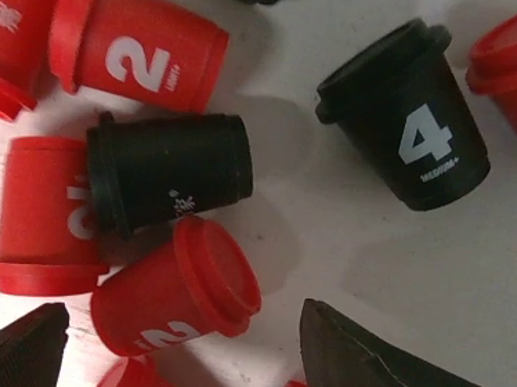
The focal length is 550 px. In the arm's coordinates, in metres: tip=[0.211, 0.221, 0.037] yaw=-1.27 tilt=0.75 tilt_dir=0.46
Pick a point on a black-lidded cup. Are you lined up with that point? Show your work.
Black-lidded cup: pixel (156, 170)
Where the gripper would land if it went straight down: (162, 319)
Offset right in the image ≈ 0.000 m
Offset up in the image ≈ 0.040 m
Image right, in the arm's axes = (cos(yaw), sin(yaw)) = (cos(-1.27), sin(-1.27)) = (0.296, -0.955)
Image up, in the arm's axes = (-sin(yaw), cos(yaw)) = (0.955, 0.296)
Move = offset right × image right + offset up × image up = 0.000 × (0.296, -0.955) + 0.040 × (0.955, 0.296) = (0.038, 0.012) m
Goal = tip + move = (0.211, 0.221) + (0.038, 0.012) = (0.249, 0.233) m
Distance to move = √(0.038² + 0.012²) = 0.040 m
Lined up (within 0.02 m)? 0.040 ≥ 0.02, so no
